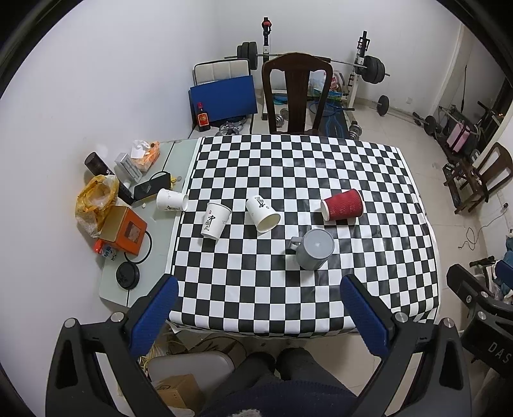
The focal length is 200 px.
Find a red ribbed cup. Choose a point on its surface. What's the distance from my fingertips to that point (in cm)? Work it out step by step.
Where the fingertips would meet: at (257, 268), depth ≈ 13.1 cm
Red ribbed cup: at (342, 204), depth ≈ 50.5 cm
Ahead = object depth − fingertip depth = 50.5 − 13.1 = 37.4 cm
Right of the fingertips ≈ 23.2 cm
Down from the fingertips ≈ -6.9 cm
Total distance = √(ahead² + right² + down²) = √(37.4² + 23.2² + (-6.9)²) = 44.5 cm
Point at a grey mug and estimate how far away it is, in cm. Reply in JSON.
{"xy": [313, 249], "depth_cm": 42.3}
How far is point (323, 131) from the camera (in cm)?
160.3
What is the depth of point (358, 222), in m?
0.55
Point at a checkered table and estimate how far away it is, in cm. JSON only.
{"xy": [321, 167], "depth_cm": 65.4}
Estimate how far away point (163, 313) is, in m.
0.09
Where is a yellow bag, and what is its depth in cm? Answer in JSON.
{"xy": [93, 199], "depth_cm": 41.8}
